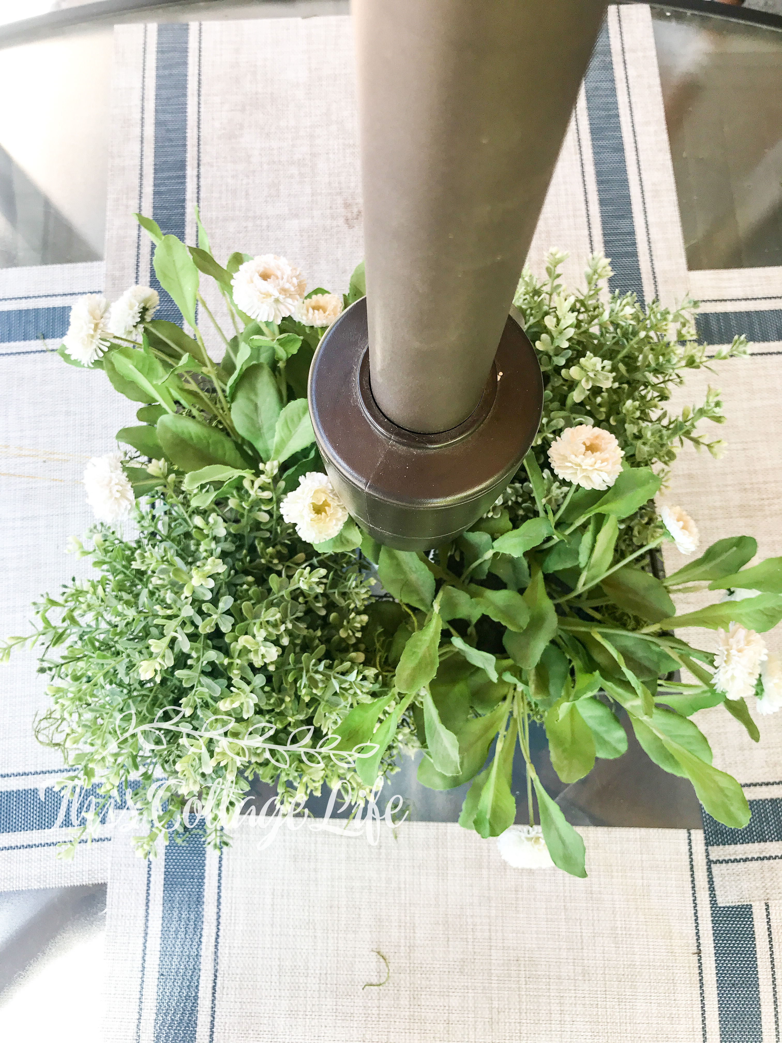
Grasp planning: width of the green leaf near x=497, y=791 in millimeters? Tell me briefly.
Answer: I'd put it at 20 mm.
What is the longest measurement of the white flower near x=738, y=661 in millimeters? Tell me briefly.
Answer: around 32 mm
Is the breadth of the metal pole base smaller than 36 mm?
Answer: nope
